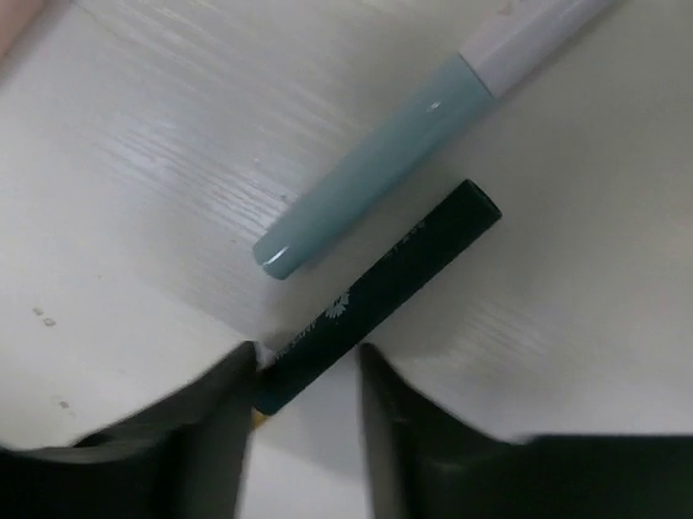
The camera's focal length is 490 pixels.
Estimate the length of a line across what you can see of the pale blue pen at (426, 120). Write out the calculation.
True size ≈ 1.4 cm
Edge pixels: (408, 99), (445, 142)
Size in pixels = √((445 - 408)² + (142 - 99)²) = 57 px
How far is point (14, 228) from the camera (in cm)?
15.2
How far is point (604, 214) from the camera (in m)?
0.12
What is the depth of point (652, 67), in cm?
10.2
